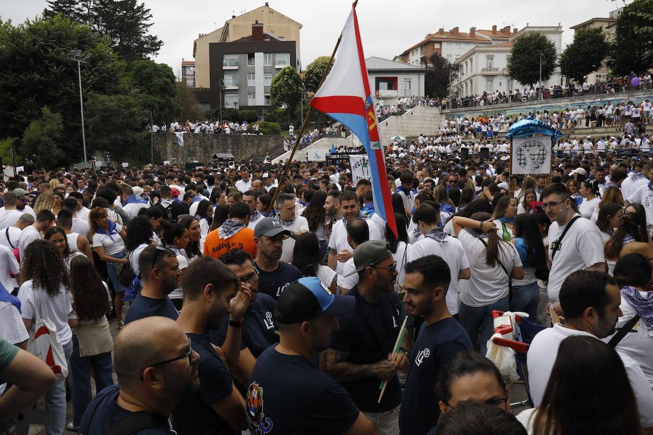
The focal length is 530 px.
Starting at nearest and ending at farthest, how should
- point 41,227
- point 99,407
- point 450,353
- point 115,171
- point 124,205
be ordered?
point 99,407 → point 450,353 → point 41,227 → point 124,205 → point 115,171

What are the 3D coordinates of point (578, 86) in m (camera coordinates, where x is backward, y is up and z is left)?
(-49.15, 12.09, -23.18)

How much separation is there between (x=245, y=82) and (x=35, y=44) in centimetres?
3967

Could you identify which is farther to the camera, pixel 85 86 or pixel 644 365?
pixel 85 86

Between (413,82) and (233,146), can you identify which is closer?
(233,146)

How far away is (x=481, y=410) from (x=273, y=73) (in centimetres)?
7398

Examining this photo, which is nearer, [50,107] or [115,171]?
[115,171]

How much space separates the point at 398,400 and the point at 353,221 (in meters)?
1.79

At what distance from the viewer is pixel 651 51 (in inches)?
560

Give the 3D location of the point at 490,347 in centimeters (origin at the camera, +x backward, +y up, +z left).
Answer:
(-381, -92, -116)

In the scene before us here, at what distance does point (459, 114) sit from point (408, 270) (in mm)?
51966

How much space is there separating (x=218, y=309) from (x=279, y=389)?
72 centimetres

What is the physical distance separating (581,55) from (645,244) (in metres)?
55.1

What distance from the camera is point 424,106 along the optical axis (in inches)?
2097

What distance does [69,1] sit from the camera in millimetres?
58566

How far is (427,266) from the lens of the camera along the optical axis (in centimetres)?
313

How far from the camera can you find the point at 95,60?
3812 centimetres

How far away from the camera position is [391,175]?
10.8 metres

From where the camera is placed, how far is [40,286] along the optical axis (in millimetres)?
4328

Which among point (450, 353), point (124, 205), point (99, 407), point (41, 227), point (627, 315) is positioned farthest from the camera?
point (124, 205)

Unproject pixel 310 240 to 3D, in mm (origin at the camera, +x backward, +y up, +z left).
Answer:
(-5032, -214, 153)

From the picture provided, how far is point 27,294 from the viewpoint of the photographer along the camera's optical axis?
4.29 m

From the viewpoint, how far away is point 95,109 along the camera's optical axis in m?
35.4
